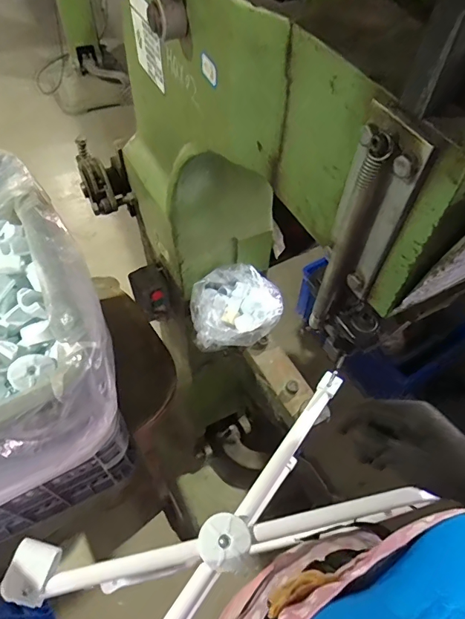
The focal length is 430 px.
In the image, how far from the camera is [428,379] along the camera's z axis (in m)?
1.607

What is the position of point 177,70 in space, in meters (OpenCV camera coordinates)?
(-0.050, -0.219, 0.394)

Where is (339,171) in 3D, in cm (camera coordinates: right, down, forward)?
(6.4, -8.2, 25.6)

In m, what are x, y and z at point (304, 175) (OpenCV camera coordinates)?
(0.049, -0.091, 0.293)

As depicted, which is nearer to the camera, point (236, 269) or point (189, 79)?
point (189, 79)

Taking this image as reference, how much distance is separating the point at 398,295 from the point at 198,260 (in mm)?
397

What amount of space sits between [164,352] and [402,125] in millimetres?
777

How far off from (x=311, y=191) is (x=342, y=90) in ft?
0.239

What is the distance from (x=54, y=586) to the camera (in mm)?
369

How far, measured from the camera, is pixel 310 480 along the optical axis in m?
1.268

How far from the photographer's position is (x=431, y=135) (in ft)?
0.608

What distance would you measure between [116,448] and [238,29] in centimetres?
60.5

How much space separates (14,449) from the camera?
1.464 ft

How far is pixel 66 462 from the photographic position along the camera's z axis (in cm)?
54.9

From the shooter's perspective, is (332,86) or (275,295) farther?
(275,295)

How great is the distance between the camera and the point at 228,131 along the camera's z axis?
0.346 meters

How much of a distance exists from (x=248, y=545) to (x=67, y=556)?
115.7 cm

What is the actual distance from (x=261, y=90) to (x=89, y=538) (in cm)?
140.3

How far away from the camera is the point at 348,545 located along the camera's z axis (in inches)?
16.25

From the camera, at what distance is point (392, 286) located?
253mm

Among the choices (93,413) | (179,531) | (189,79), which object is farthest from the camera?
(179,531)

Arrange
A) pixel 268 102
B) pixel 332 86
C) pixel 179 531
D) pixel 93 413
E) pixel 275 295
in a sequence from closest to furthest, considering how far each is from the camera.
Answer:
pixel 332 86 < pixel 268 102 < pixel 93 413 < pixel 275 295 < pixel 179 531

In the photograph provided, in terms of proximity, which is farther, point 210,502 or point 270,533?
point 210,502
